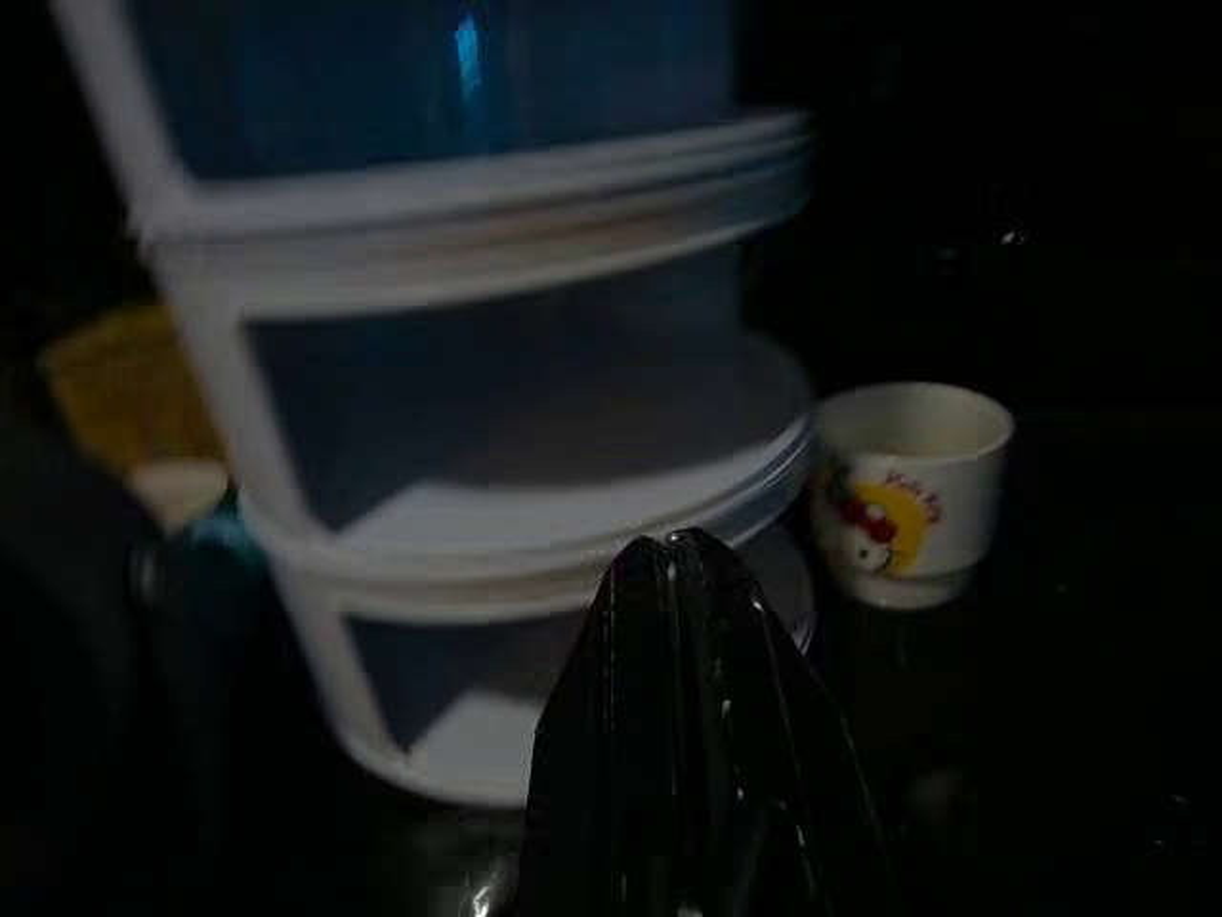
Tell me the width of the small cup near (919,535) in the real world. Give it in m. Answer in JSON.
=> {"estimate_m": 0.082}
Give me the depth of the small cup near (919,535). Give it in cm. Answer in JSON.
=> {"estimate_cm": 36.3}
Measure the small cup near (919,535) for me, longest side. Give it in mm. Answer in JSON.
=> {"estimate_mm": 116}
